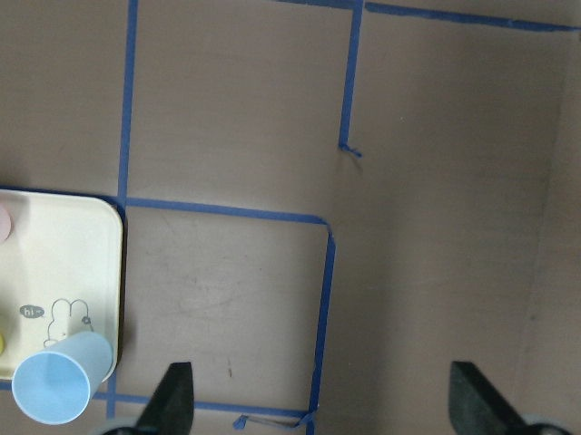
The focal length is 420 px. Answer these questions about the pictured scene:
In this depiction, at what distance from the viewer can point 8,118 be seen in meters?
0.458

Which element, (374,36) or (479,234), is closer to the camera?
(374,36)

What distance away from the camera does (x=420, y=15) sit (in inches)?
17.58

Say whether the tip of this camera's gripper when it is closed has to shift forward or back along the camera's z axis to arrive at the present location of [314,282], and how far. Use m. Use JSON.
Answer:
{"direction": "forward", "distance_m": 0.324}

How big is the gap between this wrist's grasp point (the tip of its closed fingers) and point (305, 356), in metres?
0.352

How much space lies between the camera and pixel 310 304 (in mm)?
487

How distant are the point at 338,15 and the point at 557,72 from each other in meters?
0.247

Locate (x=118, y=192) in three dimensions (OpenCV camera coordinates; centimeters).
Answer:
(-19.7, -2.7, 47.0)

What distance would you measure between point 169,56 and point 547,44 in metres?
0.408

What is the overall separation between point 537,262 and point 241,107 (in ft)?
1.249

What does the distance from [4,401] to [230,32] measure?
513mm

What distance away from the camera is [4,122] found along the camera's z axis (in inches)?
18.05

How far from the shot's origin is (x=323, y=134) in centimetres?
46.1

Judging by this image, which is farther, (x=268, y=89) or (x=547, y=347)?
(x=547, y=347)

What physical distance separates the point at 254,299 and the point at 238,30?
29.8cm

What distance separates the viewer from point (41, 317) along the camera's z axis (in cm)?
49.0

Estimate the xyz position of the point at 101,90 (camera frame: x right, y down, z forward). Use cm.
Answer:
(-20.9, -13.8, 45.4)

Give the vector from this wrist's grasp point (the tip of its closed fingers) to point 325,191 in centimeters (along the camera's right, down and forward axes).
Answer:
(2.3, -8.7, 30.9)

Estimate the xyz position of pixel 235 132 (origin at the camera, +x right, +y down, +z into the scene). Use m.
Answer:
(-0.065, -0.093, 0.461)

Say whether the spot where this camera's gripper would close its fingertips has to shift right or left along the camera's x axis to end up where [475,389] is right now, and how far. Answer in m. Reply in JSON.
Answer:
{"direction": "right", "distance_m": 0.043}

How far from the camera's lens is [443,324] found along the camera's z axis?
19.36 inches

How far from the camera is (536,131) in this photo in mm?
463

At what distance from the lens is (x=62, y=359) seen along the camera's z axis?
1.542ft

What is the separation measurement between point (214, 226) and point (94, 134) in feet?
0.540
